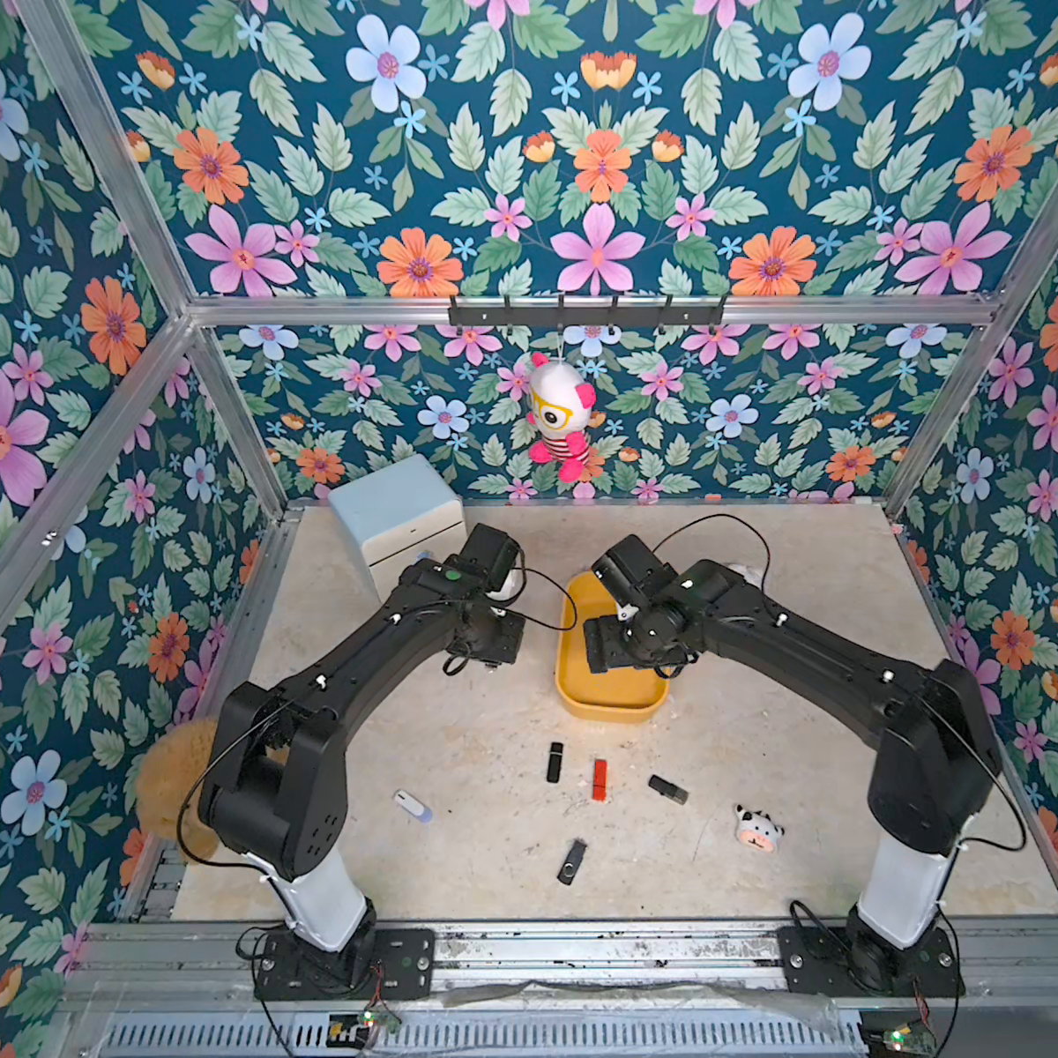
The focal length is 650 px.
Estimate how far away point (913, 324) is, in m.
0.99
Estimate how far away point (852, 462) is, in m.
1.21
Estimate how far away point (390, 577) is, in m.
1.03
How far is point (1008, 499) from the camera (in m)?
0.97
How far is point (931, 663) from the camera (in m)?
1.01
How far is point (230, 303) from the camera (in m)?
0.96
